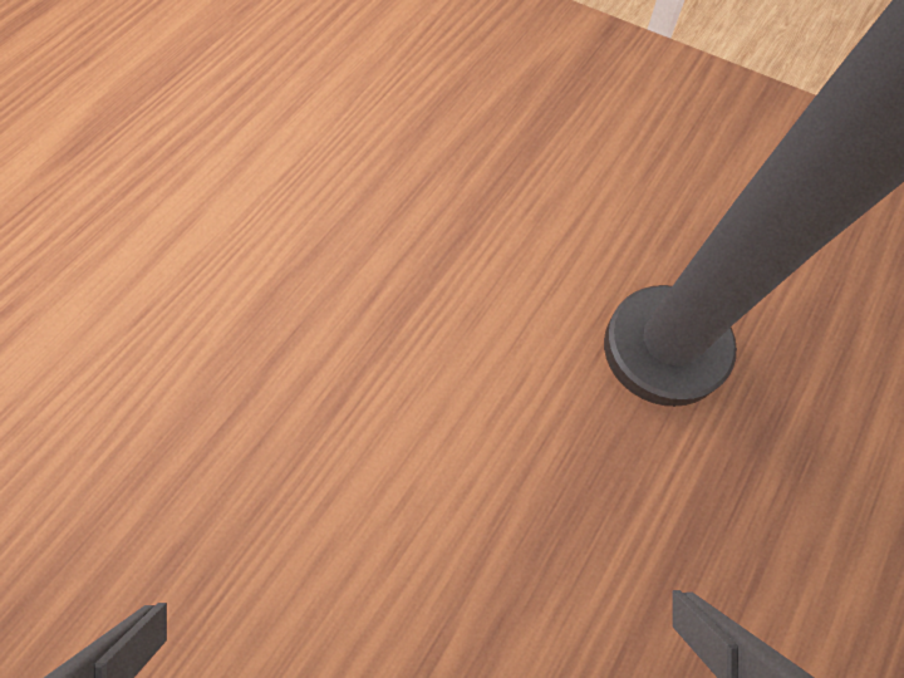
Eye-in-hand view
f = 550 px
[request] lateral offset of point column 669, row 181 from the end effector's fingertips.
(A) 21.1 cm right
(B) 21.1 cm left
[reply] A
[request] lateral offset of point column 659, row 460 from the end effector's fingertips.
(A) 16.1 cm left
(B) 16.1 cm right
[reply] B
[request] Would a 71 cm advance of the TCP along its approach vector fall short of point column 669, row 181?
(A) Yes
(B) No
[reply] B
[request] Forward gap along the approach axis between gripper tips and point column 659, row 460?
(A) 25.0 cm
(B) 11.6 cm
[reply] A
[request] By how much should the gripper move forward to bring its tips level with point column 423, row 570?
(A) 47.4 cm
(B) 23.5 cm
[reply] B
